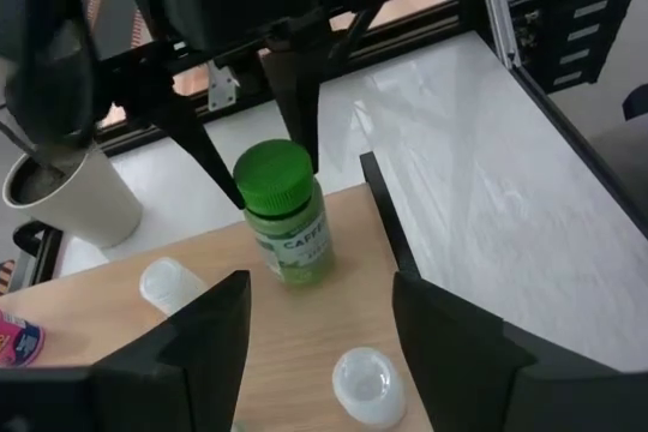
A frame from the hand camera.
> Is the gripper more to the left than the green-capped round medicine bottle near (285, 215) is? (yes/no)
No
> Are you pointing at the light-wood shelf plank near (363, 288) closely enough that the miss is under 4 cm? (yes/no)
No
> In the direction the gripper is pointing, how far off is the light-wood shelf plank near (363, 288) (centimeters)? A rough figure will do. Answer in a sentence.
It's 15 cm.
> What is the projected distance from the fingertips to the green-capped round medicine bottle near (285, 215) along the approach direction (centimeters)? A rough figure will do. Answer in a sentence.
The green-capped round medicine bottle near (285, 215) is 11 cm ahead.
